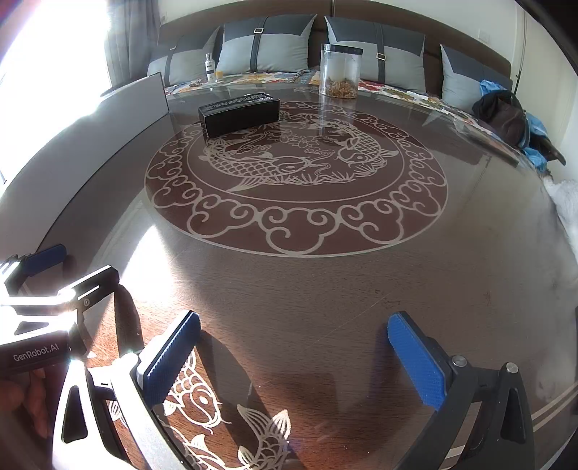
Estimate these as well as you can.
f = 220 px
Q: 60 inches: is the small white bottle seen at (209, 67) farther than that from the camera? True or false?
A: False.
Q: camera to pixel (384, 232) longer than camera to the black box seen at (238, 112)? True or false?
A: False.
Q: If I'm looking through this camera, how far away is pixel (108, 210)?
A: Approximately 0.172 meters.
